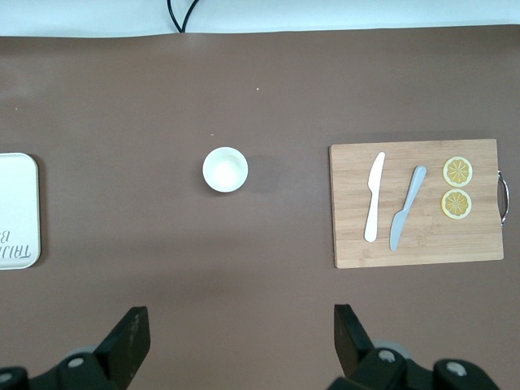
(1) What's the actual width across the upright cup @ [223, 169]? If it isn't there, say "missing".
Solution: Around 3.0 in, I'd say.
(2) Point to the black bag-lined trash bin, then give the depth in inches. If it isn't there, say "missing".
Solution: missing
